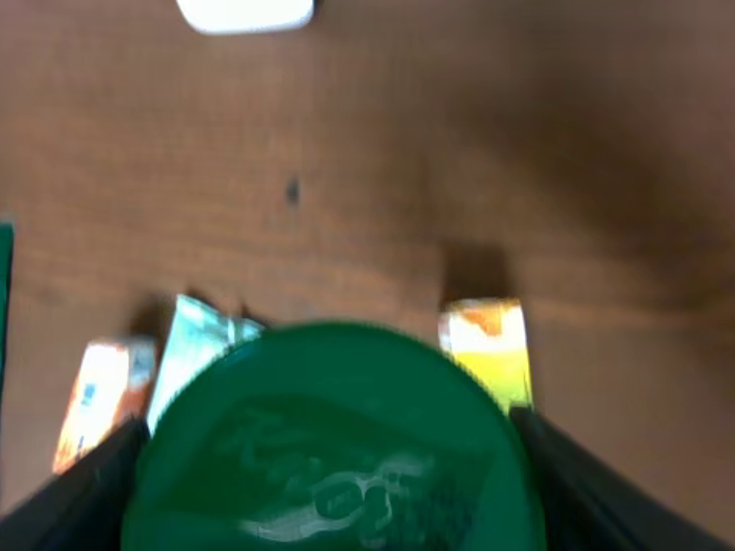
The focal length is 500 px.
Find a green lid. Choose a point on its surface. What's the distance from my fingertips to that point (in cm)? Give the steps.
Where the fingertips would meet: at (319, 455), depth ≈ 9.5 cm
Green lid: at (333, 444), depth ≈ 7.8 cm
Forward = object depth - fingertip depth = 7.8 - 9.5 = -1.7 cm
Right of the fingertips ≈ 0.2 cm
Down from the fingertips ≈ -0.8 cm
Straight-line distance = √(forward² + right² + down²) = √((-1.7)² + 0.2² + (-0.8)²) = 1.9 cm
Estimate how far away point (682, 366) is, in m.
0.298
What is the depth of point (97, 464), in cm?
7.4
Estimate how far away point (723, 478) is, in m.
0.290
